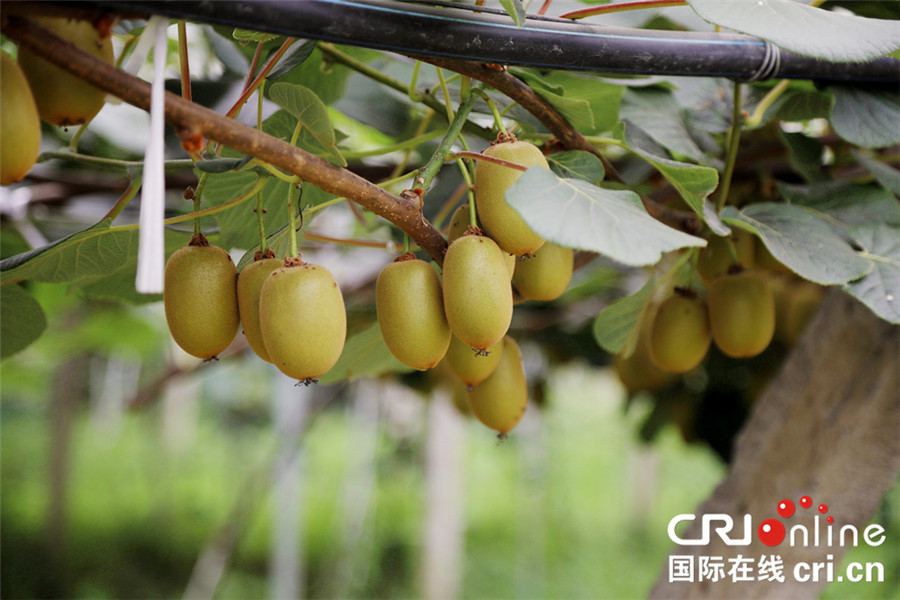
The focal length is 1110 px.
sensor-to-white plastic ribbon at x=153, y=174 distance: 54.0 cm
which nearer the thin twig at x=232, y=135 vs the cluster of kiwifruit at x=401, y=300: The thin twig
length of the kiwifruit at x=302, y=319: 7.0 cm
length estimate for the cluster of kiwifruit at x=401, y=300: 23.5 cm
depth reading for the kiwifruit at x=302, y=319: 61.9 cm
